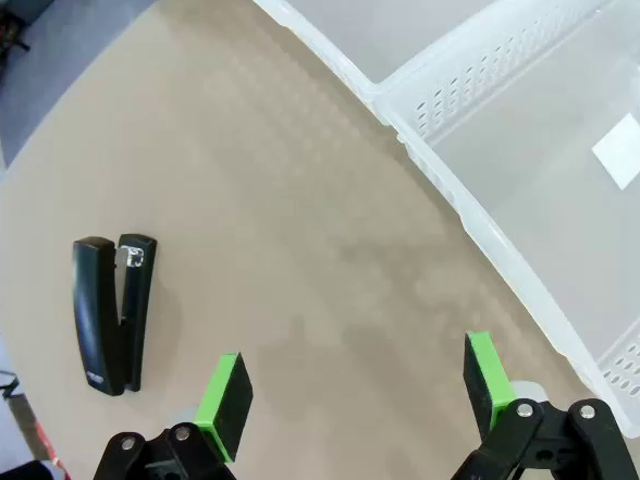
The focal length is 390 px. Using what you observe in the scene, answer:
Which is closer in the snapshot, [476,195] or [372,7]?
[476,195]

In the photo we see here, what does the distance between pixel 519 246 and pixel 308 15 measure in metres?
0.228

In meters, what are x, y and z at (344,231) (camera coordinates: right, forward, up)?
(0.016, 0.251, 0.006)

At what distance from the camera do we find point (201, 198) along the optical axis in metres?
0.276

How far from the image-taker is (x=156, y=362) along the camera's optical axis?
272mm

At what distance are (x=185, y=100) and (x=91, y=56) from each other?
71.25 inches

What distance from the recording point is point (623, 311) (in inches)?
7.94

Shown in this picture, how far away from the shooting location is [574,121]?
0.221 m

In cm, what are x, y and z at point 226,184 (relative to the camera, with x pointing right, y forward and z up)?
(-6.6, 27.3, 3.9)

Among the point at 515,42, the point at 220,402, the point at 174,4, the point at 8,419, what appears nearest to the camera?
the point at 220,402

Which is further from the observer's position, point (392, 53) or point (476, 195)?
point (392, 53)

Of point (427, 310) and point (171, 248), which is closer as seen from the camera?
point (427, 310)

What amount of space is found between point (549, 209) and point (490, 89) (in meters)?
0.087

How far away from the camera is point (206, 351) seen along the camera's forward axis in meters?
0.264

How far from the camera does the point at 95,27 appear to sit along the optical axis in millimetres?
1593

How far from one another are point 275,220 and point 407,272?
9.2 cm

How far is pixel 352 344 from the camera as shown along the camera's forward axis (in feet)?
0.795

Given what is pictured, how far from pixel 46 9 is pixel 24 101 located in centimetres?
71.2

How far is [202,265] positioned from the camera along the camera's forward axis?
0.888 feet

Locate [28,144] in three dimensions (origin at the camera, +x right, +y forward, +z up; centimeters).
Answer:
(-31.4, 33.5, 10.3)

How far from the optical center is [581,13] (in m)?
0.214

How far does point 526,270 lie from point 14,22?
2.941m

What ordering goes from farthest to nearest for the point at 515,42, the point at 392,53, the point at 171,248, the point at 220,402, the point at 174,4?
the point at 174,4
the point at 171,248
the point at 392,53
the point at 515,42
the point at 220,402
